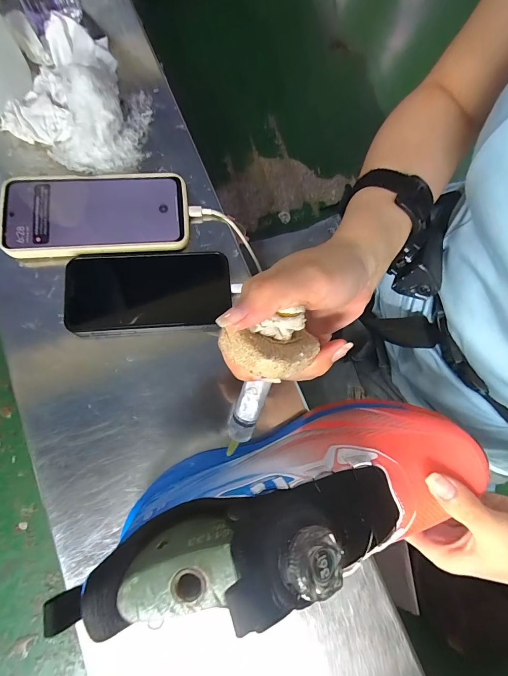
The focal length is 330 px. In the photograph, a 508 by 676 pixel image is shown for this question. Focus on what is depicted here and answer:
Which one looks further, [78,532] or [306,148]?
[306,148]

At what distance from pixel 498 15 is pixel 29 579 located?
1.838 feet

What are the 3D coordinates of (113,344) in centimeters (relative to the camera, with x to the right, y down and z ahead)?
(-12.6, 0.6, 29.2)

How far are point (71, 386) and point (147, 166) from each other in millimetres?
234

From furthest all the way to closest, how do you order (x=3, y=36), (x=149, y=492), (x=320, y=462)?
(x=3, y=36)
(x=149, y=492)
(x=320, y=462)

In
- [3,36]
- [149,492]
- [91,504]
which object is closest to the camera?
[149,492]

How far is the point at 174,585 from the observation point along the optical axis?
0.513 feet

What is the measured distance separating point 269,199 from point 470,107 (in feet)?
3.309

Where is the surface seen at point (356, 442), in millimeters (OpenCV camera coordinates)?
(69, 72, 226)

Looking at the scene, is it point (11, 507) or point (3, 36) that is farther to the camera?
point (3, 36)

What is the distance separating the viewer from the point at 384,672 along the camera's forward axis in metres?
0.254

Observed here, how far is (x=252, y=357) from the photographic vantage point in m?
0.174

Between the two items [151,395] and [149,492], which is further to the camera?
[151,395]

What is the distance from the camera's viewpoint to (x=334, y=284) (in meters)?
0.183

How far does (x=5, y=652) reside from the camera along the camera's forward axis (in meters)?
0.257

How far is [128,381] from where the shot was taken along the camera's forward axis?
29.1cm

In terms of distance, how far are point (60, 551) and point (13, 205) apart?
307 mm

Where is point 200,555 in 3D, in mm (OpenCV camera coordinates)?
(-27, 107, 159)

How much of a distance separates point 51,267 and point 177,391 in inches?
6.88

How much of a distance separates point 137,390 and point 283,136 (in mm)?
1314

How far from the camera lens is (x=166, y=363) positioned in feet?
0.968

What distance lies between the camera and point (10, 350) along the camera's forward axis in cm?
28.9

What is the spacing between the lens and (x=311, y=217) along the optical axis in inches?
46.92
